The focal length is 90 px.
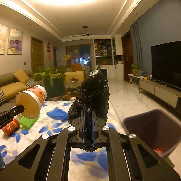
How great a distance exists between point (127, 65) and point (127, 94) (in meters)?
2.071

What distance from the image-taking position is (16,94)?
1182 millimetres

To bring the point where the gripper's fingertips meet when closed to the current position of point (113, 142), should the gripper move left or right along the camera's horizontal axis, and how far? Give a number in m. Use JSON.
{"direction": "right", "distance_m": 0.020}

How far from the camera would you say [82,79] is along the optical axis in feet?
6.958

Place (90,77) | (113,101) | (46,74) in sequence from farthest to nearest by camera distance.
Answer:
(113,101) → (46,74) → (90,77)

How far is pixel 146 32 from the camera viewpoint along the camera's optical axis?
1657 millimetres

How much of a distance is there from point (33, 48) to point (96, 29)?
2.997 metres

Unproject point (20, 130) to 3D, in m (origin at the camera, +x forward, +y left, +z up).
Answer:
(0.239, 0.289, -0.165)

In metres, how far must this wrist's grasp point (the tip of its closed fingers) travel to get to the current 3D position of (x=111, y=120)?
0.201

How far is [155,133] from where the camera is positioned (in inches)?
12.37

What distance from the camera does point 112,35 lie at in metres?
3.843

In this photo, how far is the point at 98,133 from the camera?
0.248 feet

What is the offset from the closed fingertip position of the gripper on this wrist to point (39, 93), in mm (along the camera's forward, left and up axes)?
(53, 122, 30)

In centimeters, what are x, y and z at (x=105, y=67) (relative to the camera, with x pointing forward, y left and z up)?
(475.5, -86.4, 133.7)

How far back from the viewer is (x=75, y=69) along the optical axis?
3071 mm

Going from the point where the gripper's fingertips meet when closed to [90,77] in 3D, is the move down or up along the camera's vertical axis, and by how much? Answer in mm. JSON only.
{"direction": "up", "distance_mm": 57}

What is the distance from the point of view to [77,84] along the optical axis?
3.598ft

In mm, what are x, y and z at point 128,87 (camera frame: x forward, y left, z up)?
(2780, -1310, 115)

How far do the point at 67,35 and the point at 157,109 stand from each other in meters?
5.054

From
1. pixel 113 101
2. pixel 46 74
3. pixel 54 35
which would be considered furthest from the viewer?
pixel 54 35

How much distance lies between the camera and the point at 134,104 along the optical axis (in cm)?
153.8

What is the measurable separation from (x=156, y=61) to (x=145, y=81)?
58.5 cm

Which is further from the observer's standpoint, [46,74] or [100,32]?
[100,32]

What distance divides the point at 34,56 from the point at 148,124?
3.467 meters

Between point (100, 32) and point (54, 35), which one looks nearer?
point (54, 35)

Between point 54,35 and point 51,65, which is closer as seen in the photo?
point 54,35

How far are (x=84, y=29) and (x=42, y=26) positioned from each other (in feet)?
6.643
